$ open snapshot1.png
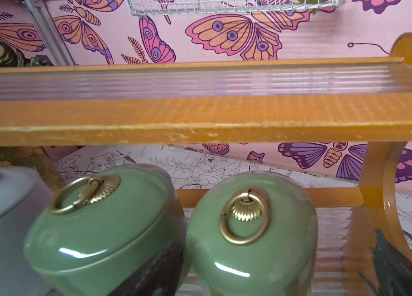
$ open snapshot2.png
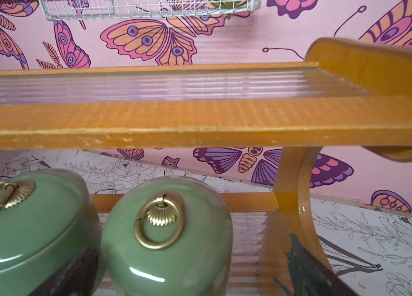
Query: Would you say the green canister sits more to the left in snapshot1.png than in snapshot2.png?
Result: no
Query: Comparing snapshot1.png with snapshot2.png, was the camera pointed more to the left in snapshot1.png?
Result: yes
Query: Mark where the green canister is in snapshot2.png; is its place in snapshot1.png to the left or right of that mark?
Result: right
